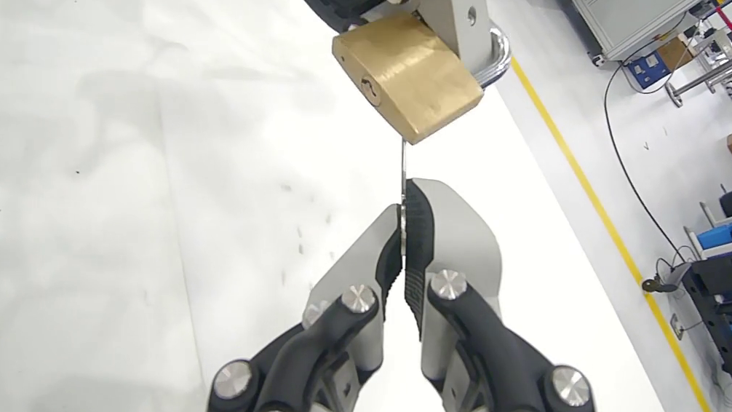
- distance camera the brass padlock
- Approximately 0.115 m
- For a two-finger grasp, how wide is the brass padlock?
- Approximately 0.033 m
